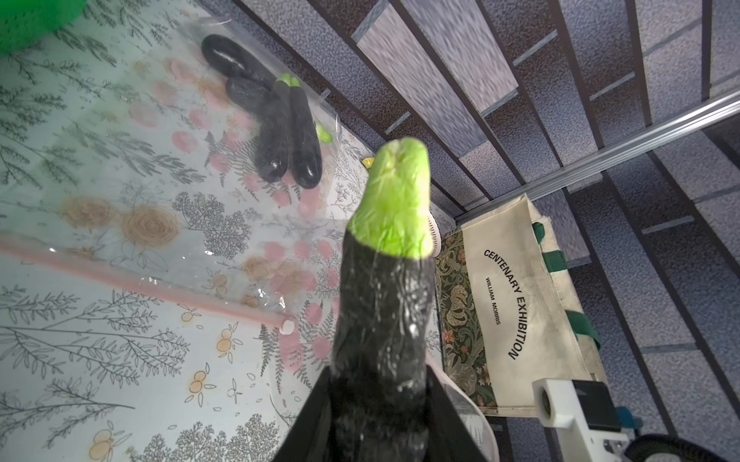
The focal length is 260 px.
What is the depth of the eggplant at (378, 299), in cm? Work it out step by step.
Physical span ≈ 2.6 cm
Edges: (340, 298), (432, 302)
Apparent span = sqrt((432 - 340)^2 + (302 - 298)^2) = 92 px
Distance = focal length * physical span / apparent span = 260 * 2.6 / 92 = 7.3 cm
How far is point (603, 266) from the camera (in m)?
0.56
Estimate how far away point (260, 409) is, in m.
0.26
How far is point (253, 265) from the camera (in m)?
0.30
